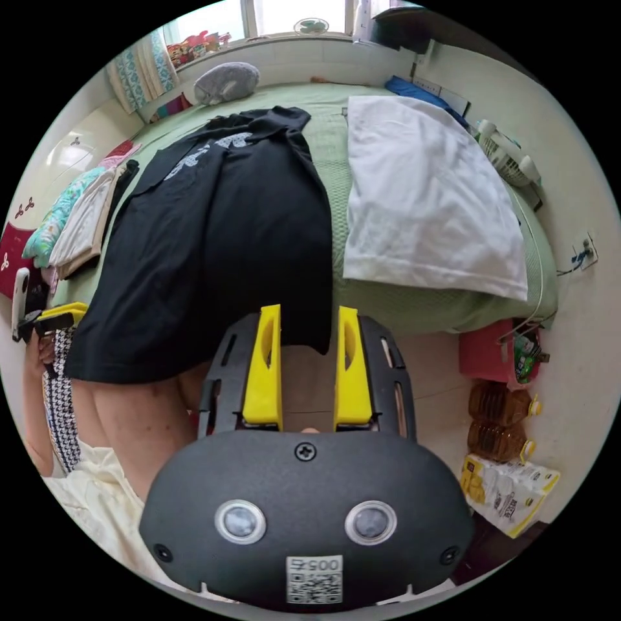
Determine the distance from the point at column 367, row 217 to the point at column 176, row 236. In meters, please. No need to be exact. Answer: Close to 0.27 metres.
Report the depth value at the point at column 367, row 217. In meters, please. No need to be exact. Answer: The depth is 0.16 metres.
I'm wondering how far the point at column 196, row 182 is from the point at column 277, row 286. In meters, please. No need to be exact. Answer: Just about 0.29 metres.
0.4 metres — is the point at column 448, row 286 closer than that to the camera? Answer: yes
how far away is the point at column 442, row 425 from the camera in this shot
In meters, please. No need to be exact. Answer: 0.56 metres, roughly.
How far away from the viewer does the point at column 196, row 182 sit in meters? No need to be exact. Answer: The depth is 0.25 metres.
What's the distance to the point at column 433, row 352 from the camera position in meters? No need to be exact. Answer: 0.63 metres or so.
